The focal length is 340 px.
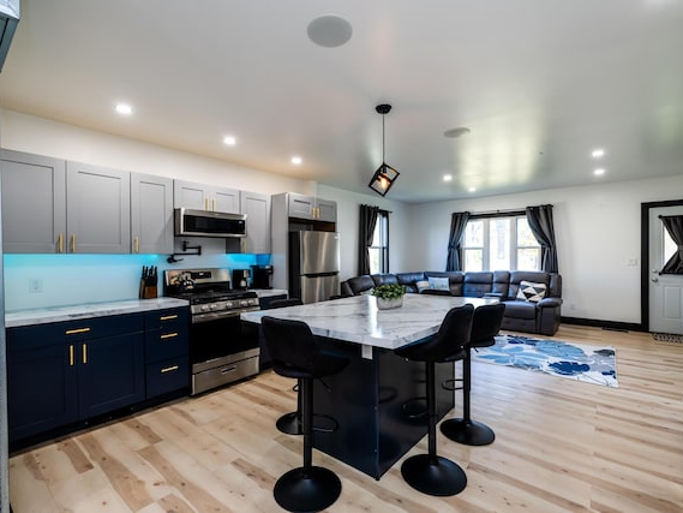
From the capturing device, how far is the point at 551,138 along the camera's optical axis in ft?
12.3

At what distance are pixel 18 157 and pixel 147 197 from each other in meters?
0.98

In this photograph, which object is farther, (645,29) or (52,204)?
(52,204)

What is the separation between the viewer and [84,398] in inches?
108

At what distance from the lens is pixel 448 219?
7.98 m

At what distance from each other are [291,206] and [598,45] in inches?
137

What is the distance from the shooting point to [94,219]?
3106mm

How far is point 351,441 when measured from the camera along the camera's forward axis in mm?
2248

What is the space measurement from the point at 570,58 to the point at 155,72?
2.81 metres

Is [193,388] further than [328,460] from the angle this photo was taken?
Yes

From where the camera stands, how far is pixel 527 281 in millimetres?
6418

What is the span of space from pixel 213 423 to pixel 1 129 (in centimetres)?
308

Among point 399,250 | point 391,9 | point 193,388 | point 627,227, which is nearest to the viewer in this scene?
point 391,9

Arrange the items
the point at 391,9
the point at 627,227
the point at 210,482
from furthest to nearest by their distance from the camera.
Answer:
the point at 627,227, the point at 210,482, the point at 391,9

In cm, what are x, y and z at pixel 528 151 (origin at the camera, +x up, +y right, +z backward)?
(132, 236, -424)

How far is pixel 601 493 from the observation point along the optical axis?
1.98m

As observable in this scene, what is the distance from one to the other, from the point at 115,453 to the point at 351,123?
10.9 feet

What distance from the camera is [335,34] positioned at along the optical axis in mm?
1954

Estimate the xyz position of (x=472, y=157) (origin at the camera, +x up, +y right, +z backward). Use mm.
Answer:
(1318, 1754, -4508)

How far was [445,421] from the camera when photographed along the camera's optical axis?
2789mm

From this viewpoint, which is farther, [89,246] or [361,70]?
[89,246]

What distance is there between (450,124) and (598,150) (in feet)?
7.46

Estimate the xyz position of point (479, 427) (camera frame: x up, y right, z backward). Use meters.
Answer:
(-1.35, 1.10, -2.67)
